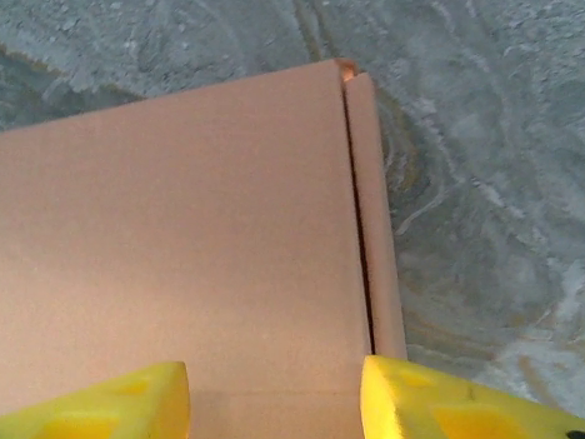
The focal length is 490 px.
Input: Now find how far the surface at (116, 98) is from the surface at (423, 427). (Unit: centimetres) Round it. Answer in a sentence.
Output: As the crow flies, the surface at (423, 427) to the surface at (116, 98) is 16 centimetres.
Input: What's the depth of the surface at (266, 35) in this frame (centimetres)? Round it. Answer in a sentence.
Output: The estimated depth of the surface at (266, 35) from the camera is 17 centimetres.
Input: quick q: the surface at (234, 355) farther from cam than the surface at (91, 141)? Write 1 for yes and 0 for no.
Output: 0
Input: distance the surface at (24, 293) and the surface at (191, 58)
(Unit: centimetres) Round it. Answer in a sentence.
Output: The distance from the surface at (24, 293) to the surface at (191, 58) is 10 centimetres.
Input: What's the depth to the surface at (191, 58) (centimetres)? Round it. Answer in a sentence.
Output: The camera's distance to the surface at (191, 58) comes out to 18 centimetres.
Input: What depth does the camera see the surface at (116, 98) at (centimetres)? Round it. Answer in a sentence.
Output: The surface at (116, 98) lies at roughly 18 centimetres from the camera.
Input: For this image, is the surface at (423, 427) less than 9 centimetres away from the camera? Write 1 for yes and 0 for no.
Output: 1
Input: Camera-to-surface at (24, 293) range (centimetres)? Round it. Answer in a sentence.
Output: In camera coordinates, the surface at (24, 293) has a depth of 13 centimetres.
